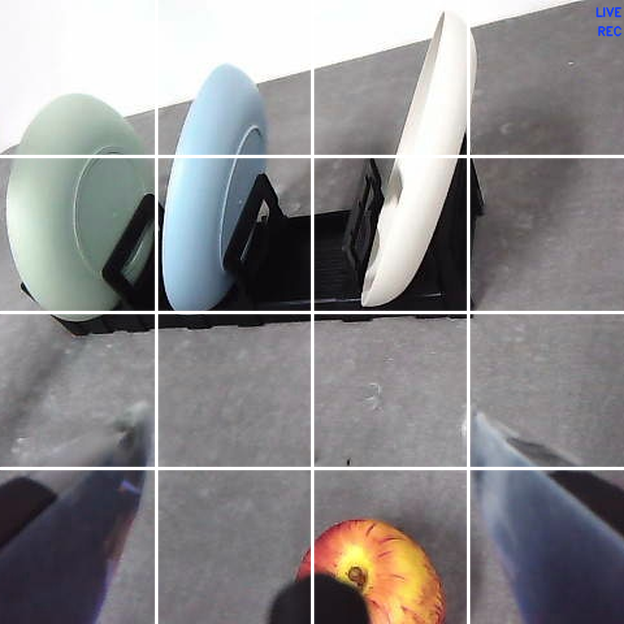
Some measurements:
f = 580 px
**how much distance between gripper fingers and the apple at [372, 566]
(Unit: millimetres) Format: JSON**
{"result_mm": 184}

